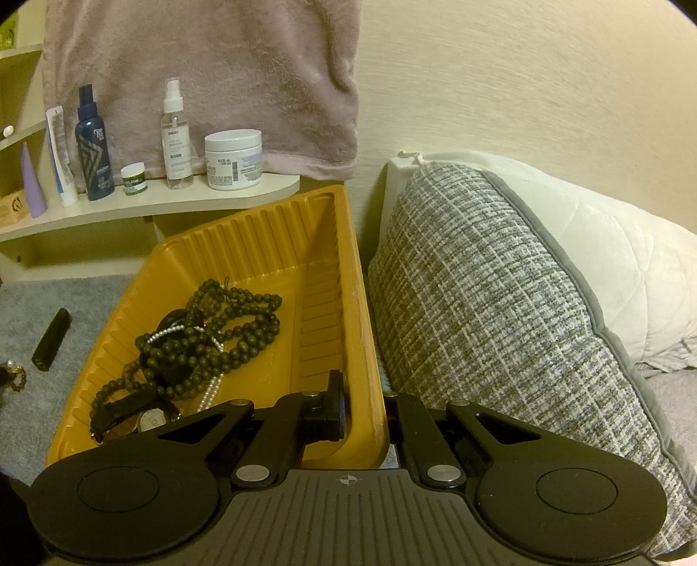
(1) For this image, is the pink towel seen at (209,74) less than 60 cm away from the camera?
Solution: Yep.
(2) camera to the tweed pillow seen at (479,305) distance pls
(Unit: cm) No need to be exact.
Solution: 20 cm.
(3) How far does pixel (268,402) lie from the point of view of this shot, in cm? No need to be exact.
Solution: 20 cm.
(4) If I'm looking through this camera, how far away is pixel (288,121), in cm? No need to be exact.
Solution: 33 cm.
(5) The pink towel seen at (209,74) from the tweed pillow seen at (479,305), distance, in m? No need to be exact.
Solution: 0.36 m.
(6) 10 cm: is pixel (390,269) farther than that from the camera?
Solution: Yep.
